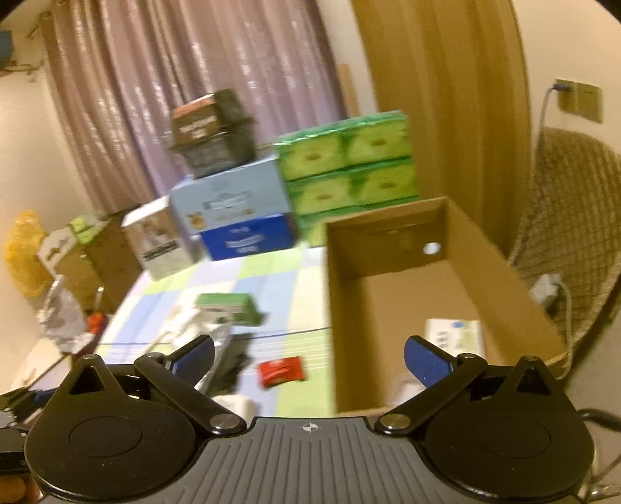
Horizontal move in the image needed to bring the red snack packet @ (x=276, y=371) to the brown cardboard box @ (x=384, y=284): right.
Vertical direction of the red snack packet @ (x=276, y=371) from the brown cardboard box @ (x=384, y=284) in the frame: down
